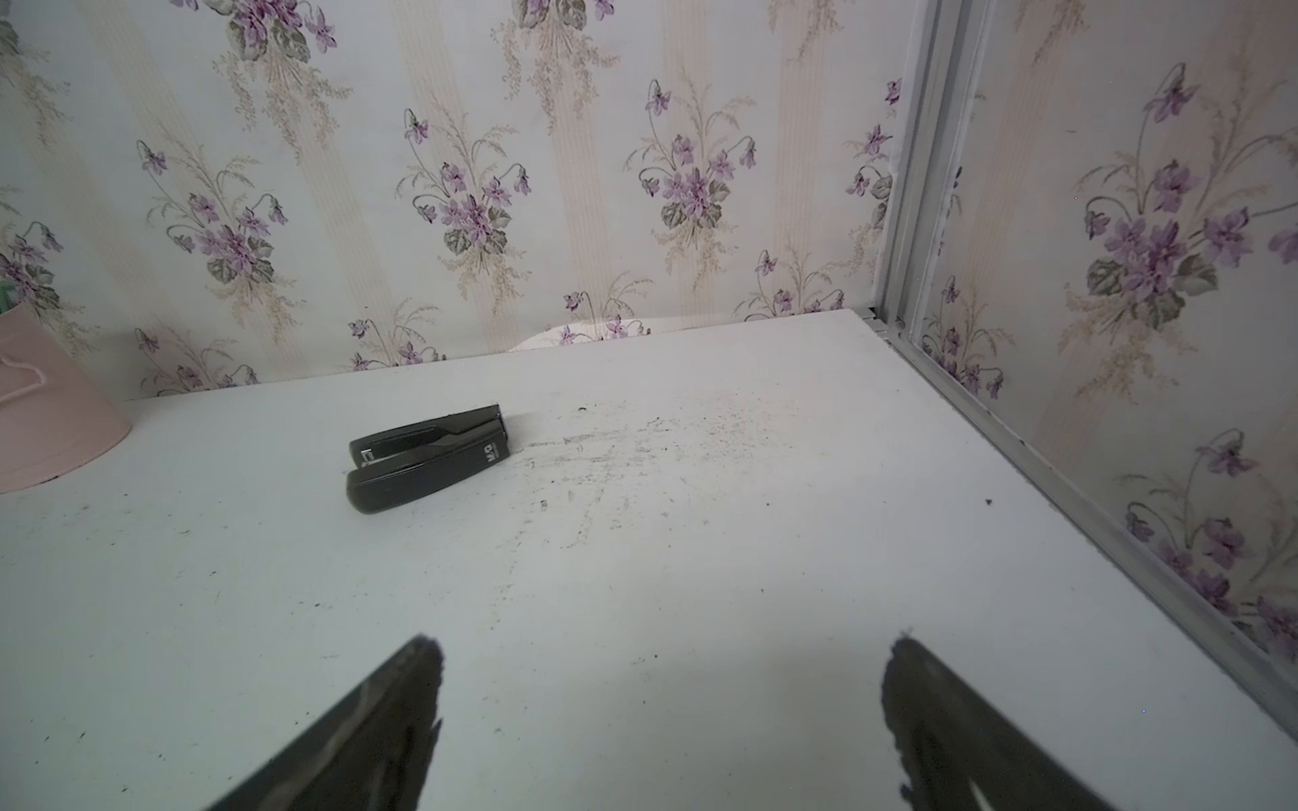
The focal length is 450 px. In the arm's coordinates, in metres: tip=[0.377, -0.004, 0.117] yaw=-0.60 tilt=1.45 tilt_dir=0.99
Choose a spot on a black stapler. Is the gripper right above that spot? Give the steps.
Black stapler: pixel (428, 457)
Spot straight below the gripper: below the picture
Offset right in the picture ≈ -0.162 m
Offset up in the picture ≈ 0.182 m
Picture right, in the arm's axes = (cos(yaw), sin(yaw)) = (cos(-0.60), sin(-0.60)) = (0.825, -0.565)
Picture up, in the arm's axes = (-sin(yaw), cos(yaw)) = (0.565, 0.825)
Move = offset right × picture right + offset up × picture up = -0.162 × (0.825, -0.565) + 0.182 × (0.565, 0.825) = (-0.031, 0.242) m
Target = tip + move = (0.377, -0.004) + (-0.031, 0.242) = (0.346, 0.238) m
Length of the move = √((-0.031)² + 0.242²) = 0.244 m
Lined up (within 0.02 m)? 0.244 ≥ 0.02, so no
